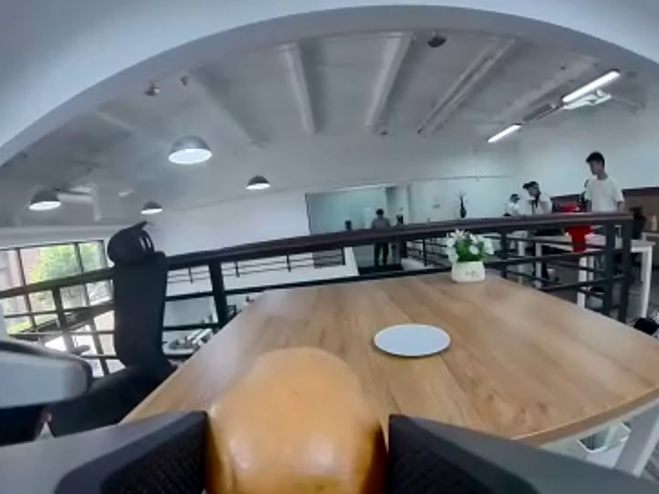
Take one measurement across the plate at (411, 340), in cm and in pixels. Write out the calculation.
Actual span ≈ 16.1 cm
Edge pixels: (373, 341), (451, 341)
Span in the image = 451 − 373 = 78 px
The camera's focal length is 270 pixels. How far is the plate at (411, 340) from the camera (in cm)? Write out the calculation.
Distance = focal length × actual span ÷ span in the image = 270 × 16.1 ÷ 78 = 55.7 cm
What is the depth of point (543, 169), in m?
3.884
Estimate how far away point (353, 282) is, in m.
1.206
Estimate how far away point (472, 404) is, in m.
0.326
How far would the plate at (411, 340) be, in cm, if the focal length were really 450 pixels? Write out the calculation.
Distance = focal length × actual span ÷ span in the image = 450 × 16.1 ÷ 78 = 92.9 cm
